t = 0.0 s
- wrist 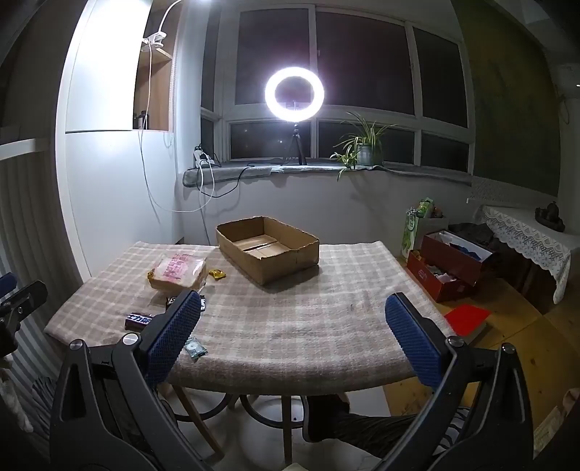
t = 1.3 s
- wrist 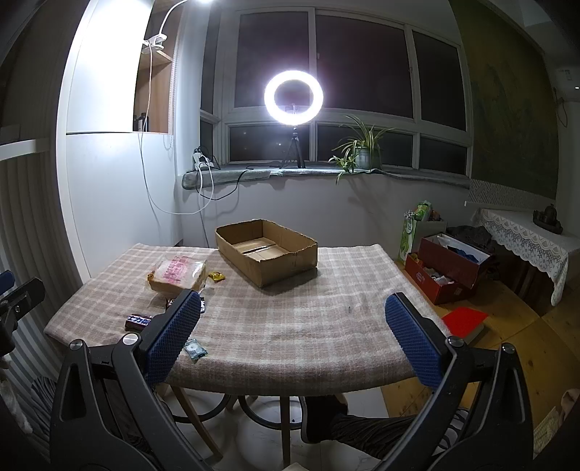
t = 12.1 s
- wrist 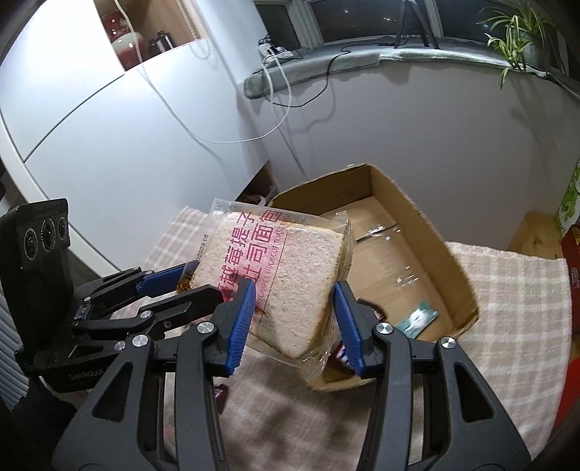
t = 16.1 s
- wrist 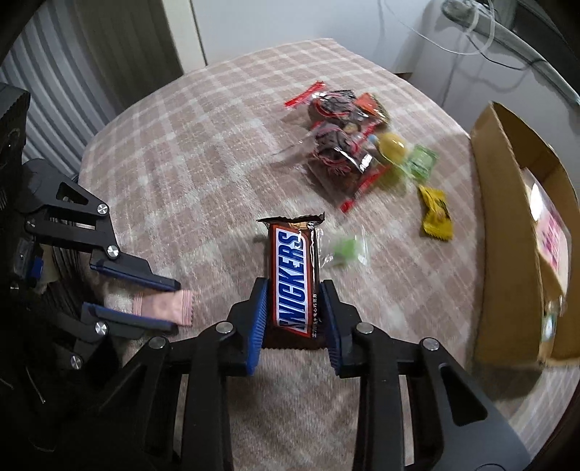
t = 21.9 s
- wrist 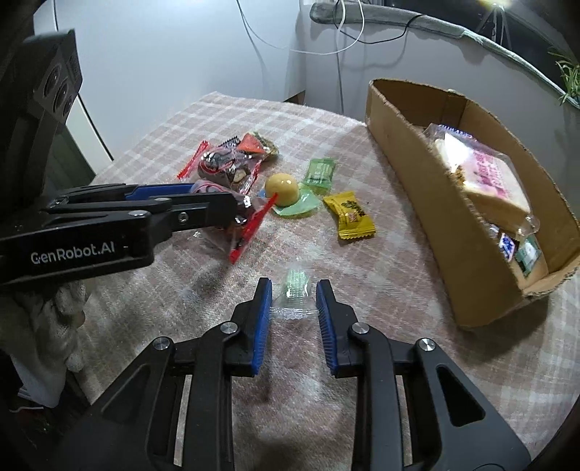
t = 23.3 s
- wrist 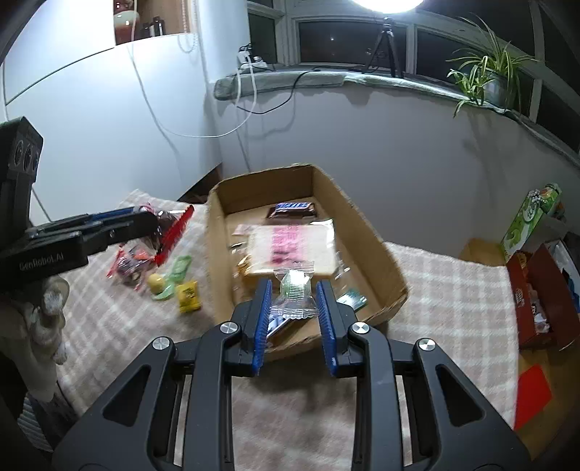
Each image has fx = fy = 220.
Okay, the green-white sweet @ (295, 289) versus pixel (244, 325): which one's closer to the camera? pixel (244, 325)
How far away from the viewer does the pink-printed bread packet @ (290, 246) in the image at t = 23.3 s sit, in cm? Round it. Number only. 25
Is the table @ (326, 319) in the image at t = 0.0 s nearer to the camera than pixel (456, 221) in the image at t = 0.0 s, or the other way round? table @ (326, 319) in the image at t = 0.0 s
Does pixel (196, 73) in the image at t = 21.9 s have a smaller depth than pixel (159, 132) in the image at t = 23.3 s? yep
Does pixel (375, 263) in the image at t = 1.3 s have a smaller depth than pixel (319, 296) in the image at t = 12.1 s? nope
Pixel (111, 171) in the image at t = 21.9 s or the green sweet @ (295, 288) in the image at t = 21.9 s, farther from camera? pixel (111, 171) in the image at t = 21.9 s
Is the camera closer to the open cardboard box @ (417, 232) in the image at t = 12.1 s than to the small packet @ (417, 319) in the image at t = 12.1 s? nope
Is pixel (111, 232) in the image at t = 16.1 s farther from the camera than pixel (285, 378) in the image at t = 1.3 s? nope
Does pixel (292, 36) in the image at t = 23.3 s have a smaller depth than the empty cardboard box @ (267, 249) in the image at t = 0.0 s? nope
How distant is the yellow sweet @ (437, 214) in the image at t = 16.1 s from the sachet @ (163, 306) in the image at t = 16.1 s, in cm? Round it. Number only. 20
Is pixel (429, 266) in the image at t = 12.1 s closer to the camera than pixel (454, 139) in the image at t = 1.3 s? yep
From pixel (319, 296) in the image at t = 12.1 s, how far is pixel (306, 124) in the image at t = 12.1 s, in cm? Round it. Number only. 63
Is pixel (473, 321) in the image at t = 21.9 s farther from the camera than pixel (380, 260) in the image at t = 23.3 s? nope
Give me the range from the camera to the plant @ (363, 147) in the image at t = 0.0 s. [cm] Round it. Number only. 87
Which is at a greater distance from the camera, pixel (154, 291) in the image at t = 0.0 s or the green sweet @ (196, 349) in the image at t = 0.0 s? pixel (154, 291) in the image at t = 0.0 s
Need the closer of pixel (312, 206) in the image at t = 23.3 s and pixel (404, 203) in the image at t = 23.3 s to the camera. pixel (312, 206) in the image at t = 23.3 s
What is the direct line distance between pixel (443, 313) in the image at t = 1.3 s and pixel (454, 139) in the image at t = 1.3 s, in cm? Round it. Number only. 170
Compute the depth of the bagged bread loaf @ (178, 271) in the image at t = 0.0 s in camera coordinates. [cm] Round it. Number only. 37
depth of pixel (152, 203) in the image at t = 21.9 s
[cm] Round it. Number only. 8
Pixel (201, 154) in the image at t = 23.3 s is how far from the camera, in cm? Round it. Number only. 70
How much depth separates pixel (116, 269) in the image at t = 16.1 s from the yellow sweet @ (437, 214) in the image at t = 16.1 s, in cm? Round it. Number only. 4
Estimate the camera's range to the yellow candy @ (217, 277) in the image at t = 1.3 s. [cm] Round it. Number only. 47
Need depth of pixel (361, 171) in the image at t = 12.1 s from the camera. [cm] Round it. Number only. 31
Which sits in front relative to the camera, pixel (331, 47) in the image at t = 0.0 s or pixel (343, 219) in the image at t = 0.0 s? pixel (343, 219) in the image at t = 0.0 s
